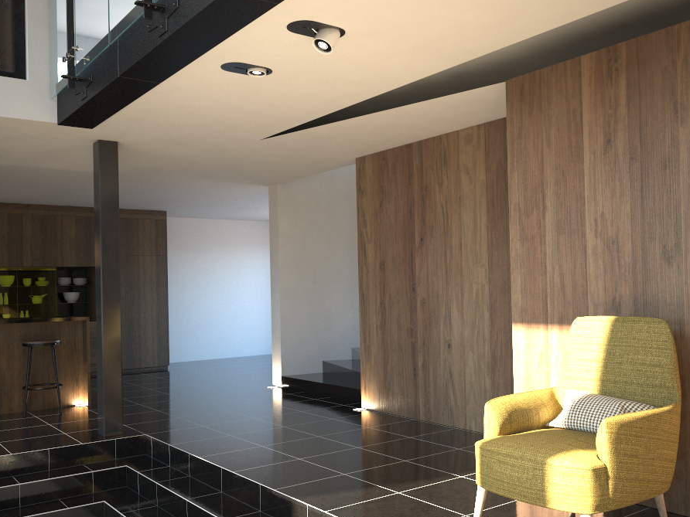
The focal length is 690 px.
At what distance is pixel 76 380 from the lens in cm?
788

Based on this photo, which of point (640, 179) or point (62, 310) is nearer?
point (640, 179)

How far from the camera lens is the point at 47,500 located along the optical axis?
17.6 feet

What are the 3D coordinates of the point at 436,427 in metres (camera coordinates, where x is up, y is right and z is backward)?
(-1.55, 0.83, -6.23)

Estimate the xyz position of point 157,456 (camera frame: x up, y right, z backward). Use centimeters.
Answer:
(-174, -165, -593)

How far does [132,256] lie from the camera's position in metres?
11.3

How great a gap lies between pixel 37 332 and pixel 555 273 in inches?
231

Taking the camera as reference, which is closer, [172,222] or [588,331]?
[588,331]

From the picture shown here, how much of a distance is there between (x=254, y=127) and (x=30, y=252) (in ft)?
19.9

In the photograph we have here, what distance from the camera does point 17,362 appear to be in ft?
24.7

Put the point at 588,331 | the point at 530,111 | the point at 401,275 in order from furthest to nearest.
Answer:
the point at 401,275 → the point at 530,111 → the point at 588,331

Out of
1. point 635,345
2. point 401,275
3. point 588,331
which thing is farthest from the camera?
point 401,275

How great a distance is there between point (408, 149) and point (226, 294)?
7.36 metres

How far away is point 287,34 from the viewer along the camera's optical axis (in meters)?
3.80

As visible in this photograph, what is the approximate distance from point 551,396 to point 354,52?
233 cm

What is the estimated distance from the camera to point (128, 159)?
716 cm

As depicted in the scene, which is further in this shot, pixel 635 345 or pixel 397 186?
pixel 397 186

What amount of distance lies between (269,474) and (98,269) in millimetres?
2669

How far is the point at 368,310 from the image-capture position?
23.7 feet

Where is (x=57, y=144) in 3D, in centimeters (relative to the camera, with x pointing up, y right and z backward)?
(106, -267, -635)

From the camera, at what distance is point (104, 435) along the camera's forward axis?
6091mm

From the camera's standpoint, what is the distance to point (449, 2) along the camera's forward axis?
3.45 m

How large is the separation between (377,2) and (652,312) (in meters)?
2.28
